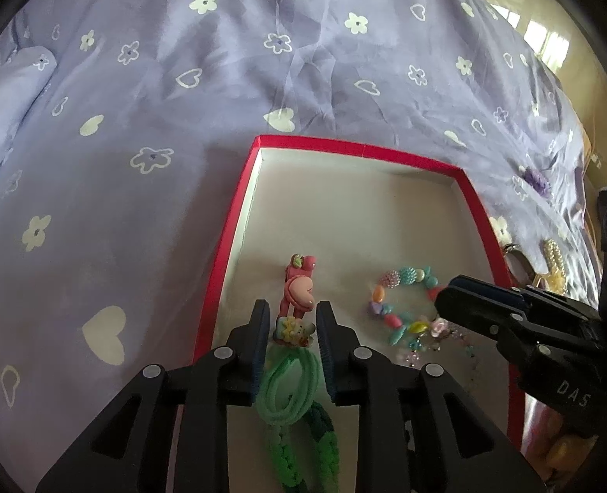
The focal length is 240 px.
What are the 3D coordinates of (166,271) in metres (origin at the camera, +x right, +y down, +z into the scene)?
(-0.086, 0.016, 0.133)

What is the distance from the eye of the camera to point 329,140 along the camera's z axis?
7.84 inches

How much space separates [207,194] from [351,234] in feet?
0.370

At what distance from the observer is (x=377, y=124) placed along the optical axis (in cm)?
25.0

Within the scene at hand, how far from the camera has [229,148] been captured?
0.668 feet

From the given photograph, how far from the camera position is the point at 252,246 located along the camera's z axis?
163 millimetres

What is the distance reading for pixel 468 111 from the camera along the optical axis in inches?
12.94

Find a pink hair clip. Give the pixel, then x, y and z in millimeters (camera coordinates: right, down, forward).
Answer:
(299, 291), at (-2, 24, 126)

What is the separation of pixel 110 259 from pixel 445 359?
239 mm

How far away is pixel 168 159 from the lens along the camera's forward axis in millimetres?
180

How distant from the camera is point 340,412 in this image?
111 millimetres

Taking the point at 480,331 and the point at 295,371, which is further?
the point at 295,371

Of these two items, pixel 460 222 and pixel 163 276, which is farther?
pixel 460 222

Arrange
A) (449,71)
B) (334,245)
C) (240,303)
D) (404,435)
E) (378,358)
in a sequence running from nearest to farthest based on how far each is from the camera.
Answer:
(404,435) → (378,358) → (240,303) → (334,245) → (449,71)

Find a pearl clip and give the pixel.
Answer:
(553, 259)

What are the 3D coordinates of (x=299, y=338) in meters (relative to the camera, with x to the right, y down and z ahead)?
(-0.002, 0.047, 0.117)

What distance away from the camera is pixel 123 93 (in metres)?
0.207

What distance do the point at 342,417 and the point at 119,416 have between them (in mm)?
112

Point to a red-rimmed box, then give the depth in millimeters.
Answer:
(358,147), 202 millimeters

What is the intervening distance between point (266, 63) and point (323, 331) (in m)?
0.333
